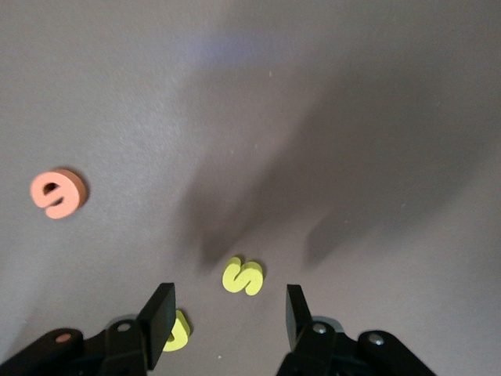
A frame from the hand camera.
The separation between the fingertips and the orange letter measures 11.2 cm.
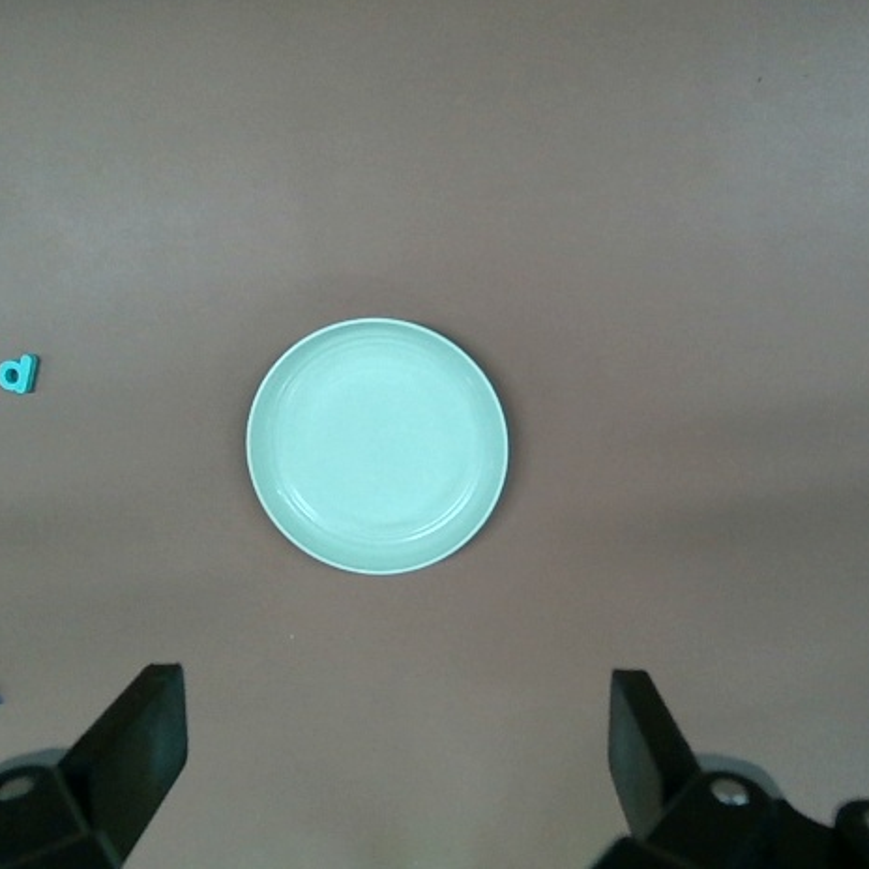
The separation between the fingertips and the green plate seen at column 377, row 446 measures 41.0 cm.
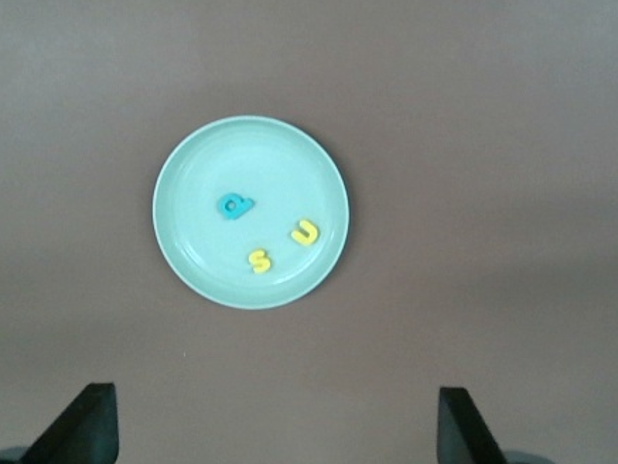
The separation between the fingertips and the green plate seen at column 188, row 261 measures 43.4 cm.
